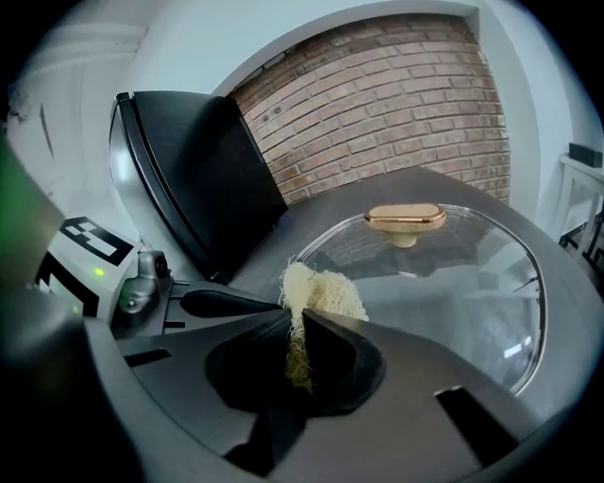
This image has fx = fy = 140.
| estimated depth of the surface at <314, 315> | 9.1 cm |
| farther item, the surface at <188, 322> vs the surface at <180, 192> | The surface at <180, 192> |
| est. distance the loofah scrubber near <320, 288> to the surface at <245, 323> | 6.2 cm |
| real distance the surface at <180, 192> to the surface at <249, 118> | 62.0 cm |
